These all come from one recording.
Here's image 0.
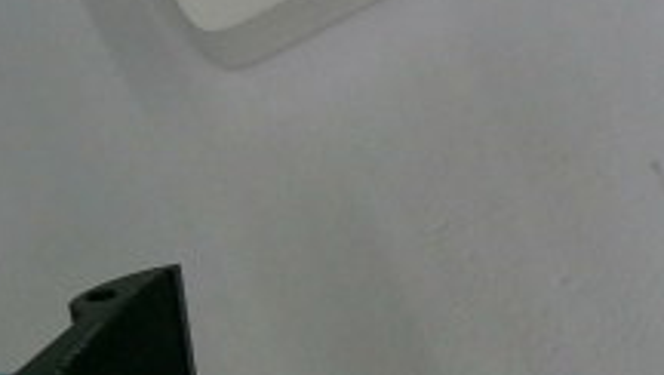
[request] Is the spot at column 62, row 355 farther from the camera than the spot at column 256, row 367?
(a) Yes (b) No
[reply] b
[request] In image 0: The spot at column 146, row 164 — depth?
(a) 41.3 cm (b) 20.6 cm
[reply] b
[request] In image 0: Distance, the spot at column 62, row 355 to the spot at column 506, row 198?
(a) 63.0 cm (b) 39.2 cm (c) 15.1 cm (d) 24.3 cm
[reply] c
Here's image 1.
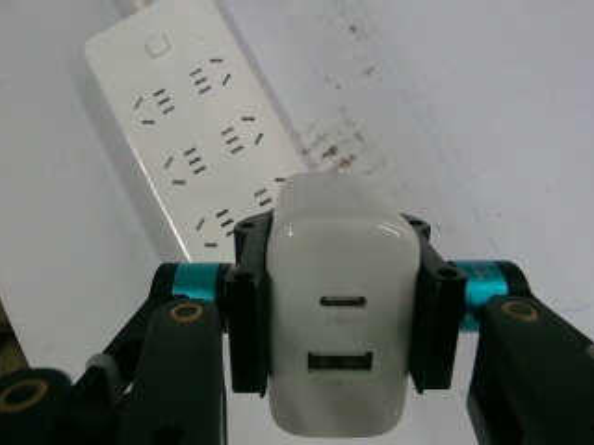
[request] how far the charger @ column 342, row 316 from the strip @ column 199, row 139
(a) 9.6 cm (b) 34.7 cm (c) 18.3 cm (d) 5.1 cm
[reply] c
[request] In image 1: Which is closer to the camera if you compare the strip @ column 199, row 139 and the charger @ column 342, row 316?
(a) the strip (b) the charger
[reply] b
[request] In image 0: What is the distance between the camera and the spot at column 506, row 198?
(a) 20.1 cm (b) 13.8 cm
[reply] a
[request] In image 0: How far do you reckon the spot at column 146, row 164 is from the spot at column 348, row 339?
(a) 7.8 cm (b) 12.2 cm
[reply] a
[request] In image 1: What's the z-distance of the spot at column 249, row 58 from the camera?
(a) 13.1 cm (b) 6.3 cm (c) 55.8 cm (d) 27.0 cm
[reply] d
